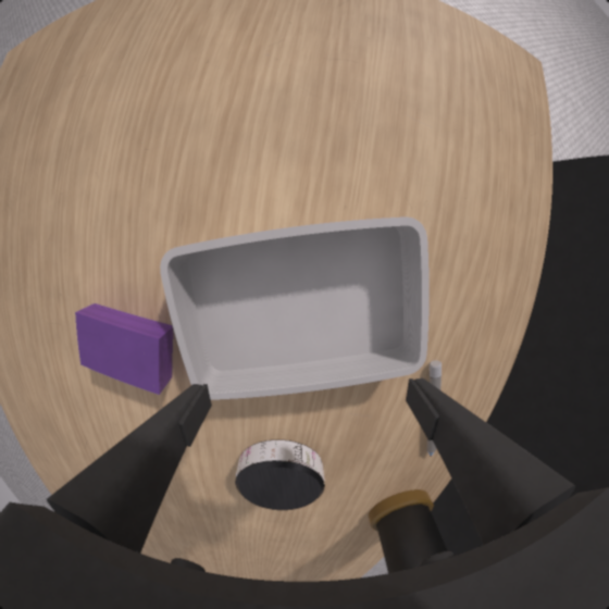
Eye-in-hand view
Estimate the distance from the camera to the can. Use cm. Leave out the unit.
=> 19.8
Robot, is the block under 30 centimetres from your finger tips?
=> Yes.
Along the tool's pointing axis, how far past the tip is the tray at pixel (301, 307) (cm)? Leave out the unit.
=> 9.0
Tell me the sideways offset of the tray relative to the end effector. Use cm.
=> left 0.4
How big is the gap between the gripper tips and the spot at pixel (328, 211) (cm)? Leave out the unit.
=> 12.4
